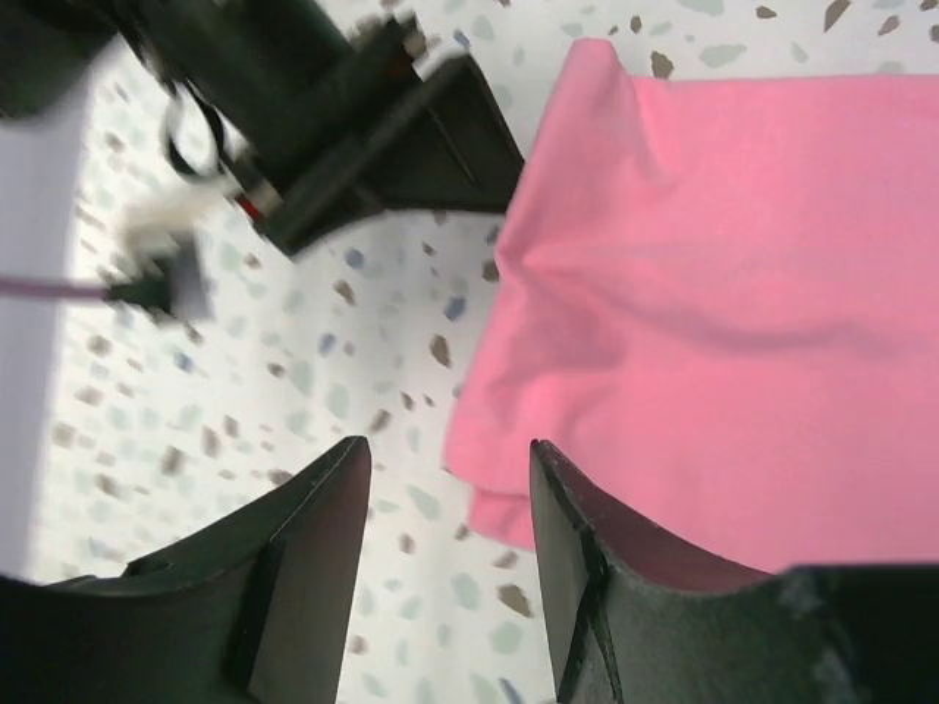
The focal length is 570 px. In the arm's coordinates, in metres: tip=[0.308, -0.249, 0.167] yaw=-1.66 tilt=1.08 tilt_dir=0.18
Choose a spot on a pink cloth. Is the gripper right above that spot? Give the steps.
Pink cloth: at (715, 319)
Spot straight below the gripper: (582, 454)
Error right in the image ≈ 0.061 m
Error up in the image ≈ 0.059 m
Image right, in the arm's axes = (cos(yaw), sin(yaw)) = (cos(-1.66), sin(-1.66)) = (-0.089, -0.996)
Image up, in the arm's axes = (-sin(yaw), cos(yaw)) = (0.996, -0.089)
Move = error right * image right + error up * image up = 0.061 * (-0.089, -0.996) + 0.059 * (0.996, -0.089) = (0.053, -0.066) m
Goal = tip + move = (0.308, -0.249) + (0.053, -0.066) = (0.361, -0.315) m
Length of the move = sqrt(0.053^2 + (-0.066)^2) = 0.085 m
Lined up (within 0.02 m)? 0.085 >= 0.02, so no
